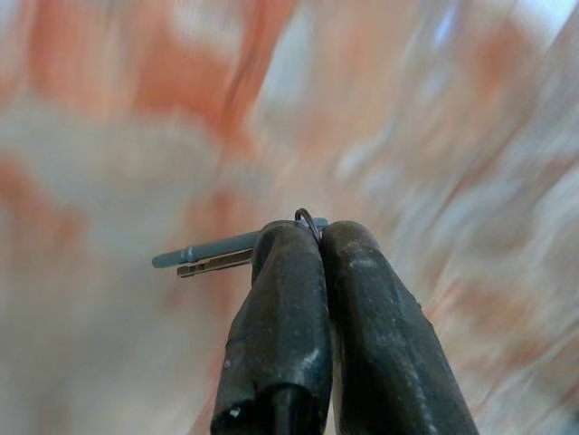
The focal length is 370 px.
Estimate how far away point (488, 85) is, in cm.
16.3
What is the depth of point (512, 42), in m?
0.154
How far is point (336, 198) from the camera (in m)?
0.168
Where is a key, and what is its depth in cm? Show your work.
Location: (223, 256)
Edges: (205, 244), (211, 270)
Apparent span = √((211 - 205)² + (270 - 244)²) = 27 px
Real span ≈ 1.1 cm
Distance from the camera = focal length × real span / apparent span = 370 × 1.1 / 27 = 15.1 cm
